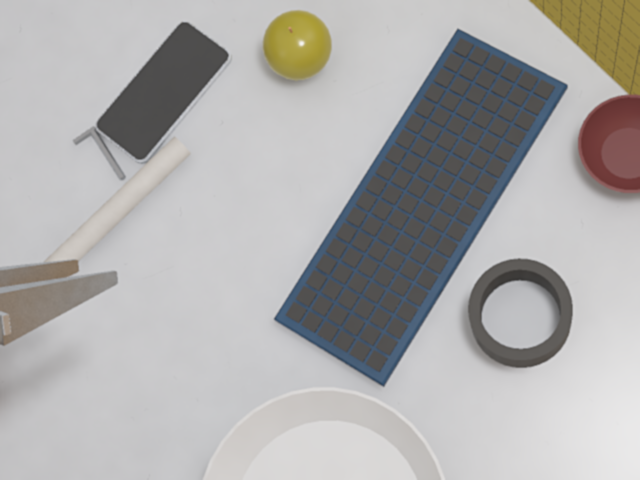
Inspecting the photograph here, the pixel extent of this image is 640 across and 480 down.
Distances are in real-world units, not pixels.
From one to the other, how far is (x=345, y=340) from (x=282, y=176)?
191mm

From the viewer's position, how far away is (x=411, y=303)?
49.90 inches

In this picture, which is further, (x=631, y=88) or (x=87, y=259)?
(x=631, y=88)

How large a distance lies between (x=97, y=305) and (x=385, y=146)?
1.118ft

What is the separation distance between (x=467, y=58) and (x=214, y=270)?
340 millimetres

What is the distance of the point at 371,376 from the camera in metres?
1.256

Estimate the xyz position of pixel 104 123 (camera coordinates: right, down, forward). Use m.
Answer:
(-0.231, -0.125, 1.376)

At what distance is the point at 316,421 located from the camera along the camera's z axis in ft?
4.143

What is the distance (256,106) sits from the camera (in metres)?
1.362

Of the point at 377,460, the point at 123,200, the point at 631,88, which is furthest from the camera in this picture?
the point at 631,88

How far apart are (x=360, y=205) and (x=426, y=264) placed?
9.1 centimetres

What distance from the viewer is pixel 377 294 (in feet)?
4.174

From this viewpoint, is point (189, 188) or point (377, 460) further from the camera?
point (189, 188)

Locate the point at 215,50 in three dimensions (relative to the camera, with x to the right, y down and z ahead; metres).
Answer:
(-0.112, -0.203, 1.377)

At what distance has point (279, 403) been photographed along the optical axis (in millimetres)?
1237

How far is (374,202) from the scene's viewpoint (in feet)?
4.255

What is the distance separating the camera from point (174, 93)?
4.501ft

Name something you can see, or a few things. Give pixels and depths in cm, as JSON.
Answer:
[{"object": "keyboard", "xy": [420, 206], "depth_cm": 128.8}, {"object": "phone", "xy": [163, 92], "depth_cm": 137.4}]
